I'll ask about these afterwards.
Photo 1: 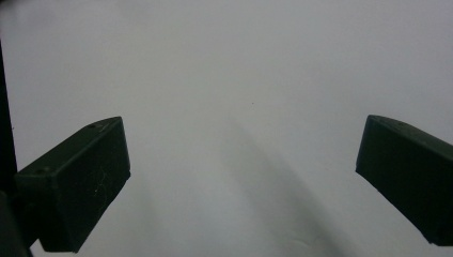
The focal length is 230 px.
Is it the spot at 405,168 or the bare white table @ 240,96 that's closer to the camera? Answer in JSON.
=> {"estimate": "spot at 405,168"}
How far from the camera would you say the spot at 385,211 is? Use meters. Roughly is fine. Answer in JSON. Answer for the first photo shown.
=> {"estimate_m": 0.13}
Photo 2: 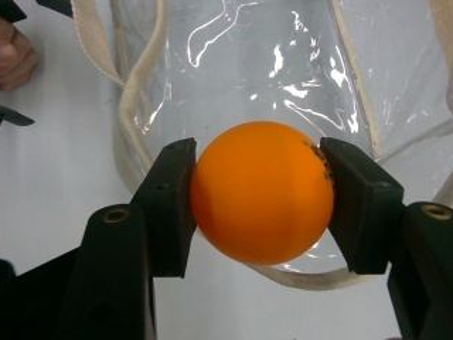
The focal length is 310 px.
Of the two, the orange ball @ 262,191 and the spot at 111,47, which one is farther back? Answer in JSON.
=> {"estimate": "spot at 111,47"}
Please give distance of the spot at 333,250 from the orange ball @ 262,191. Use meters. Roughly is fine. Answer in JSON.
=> {"estimate_m": 0.25}
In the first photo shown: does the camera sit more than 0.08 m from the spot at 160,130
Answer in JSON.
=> {"estimate": true}
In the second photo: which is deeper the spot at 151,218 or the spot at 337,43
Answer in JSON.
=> {"estimate": "spot at 337,43"}
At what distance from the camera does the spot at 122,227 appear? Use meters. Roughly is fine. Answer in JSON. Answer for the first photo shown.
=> {"estimate_m": 0.16}
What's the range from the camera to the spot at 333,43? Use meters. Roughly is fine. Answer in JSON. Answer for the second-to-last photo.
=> {"estimate_m": 0.20}
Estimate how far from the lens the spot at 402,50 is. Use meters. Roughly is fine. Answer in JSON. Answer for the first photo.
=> {"estimate_m": 0.18}
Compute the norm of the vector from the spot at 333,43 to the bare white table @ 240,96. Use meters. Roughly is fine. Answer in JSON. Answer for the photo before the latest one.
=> {"estimate_m": 0.09}
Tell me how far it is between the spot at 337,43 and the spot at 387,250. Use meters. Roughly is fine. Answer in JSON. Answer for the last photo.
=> {"estimate_m": 0.31}
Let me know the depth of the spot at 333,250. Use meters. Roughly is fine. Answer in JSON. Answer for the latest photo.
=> {"estimate_m": 0.30}
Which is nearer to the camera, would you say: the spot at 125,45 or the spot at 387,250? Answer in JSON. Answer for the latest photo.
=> {"estimate": "spot at 387,250"}
